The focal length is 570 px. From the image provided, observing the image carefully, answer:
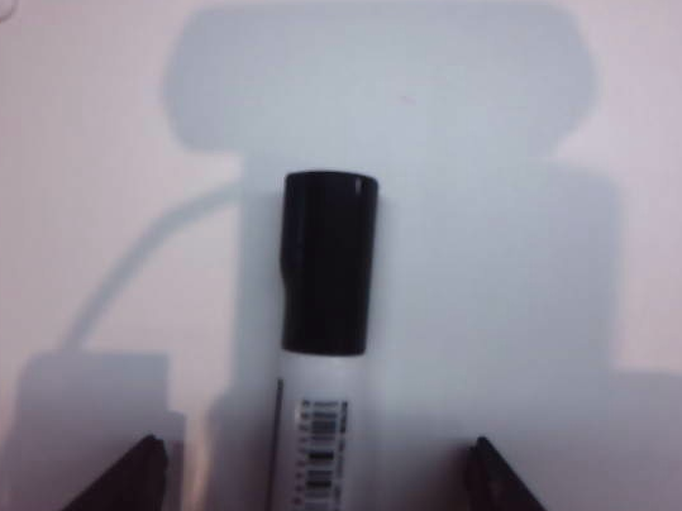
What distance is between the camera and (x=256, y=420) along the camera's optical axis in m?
0.113

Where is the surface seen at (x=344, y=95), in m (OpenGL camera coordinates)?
(0.001, 0.032, -0.114)

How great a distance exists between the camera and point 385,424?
0.110 m

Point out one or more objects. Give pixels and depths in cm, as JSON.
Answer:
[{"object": "black marker", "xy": [325, 353], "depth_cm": 9.7}]

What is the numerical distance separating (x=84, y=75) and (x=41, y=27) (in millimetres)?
14

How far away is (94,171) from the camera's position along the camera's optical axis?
11.9 cm

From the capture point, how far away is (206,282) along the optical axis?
0.379ft

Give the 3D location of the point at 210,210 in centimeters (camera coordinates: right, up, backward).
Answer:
(-2.6, 0.9, -11.6)

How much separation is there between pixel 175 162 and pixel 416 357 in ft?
0.202

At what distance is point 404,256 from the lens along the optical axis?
0.365ft

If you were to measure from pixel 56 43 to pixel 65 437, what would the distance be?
0.079 m

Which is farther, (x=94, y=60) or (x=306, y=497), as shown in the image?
(x=94, y=60)

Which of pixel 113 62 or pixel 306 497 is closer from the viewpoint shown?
pixel 306 497

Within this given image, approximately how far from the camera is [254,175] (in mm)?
115

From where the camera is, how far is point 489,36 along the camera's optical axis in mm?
111

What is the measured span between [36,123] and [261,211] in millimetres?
50

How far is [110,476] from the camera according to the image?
0.286ft
